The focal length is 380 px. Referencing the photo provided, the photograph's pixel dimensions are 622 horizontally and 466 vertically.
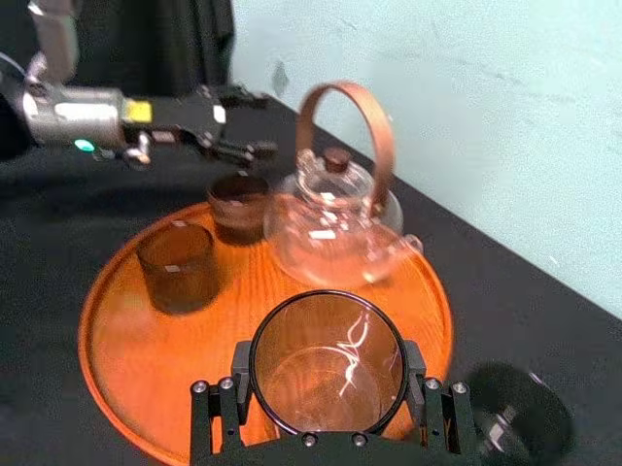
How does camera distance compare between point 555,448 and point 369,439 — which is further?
point 555,448

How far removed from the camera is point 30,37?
0.774 metres

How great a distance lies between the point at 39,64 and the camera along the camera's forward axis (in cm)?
32.3

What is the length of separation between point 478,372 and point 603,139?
0.262 m

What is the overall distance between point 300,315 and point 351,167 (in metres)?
0.220

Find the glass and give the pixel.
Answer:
(328, 362)

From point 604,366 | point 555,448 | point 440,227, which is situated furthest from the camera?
point 440,227

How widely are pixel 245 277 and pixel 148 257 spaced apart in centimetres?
9.6

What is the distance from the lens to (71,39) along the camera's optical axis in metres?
0.313

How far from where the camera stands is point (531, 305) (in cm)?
38.7

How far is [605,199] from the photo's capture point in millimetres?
369

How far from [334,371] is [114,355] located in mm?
209

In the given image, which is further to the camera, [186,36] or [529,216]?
[186,36]

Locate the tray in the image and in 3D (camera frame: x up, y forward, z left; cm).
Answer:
(127, 369), at (-10.4, 30.1, 14.7)

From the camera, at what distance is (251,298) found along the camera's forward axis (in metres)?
0.373

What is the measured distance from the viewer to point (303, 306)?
7.41 inches

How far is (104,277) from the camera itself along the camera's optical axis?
367 mm

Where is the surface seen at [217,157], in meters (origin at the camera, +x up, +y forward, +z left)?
(0.083, 0.388, 0.098)

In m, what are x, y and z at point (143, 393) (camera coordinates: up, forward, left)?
(-0.117, 0.287, 0.128)
